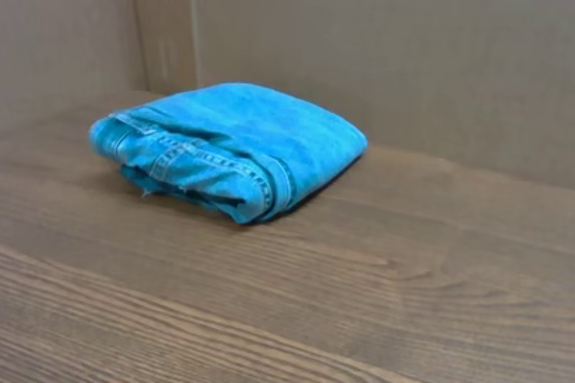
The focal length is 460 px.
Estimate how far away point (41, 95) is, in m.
0.56
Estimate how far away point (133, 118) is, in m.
0.44
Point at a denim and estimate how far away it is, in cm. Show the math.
Position in the image: (229, 146)
Opposite edges: (120, 111), (328, 180)
Size in the image = √((328 - 120)² + (180 - 111)²) = 219 px
Real size ≈ 21.2 cm
Distance = focal length × real size / size in the image = 460 × 21.2 / 219 = 44.5 cm
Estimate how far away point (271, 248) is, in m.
0.41
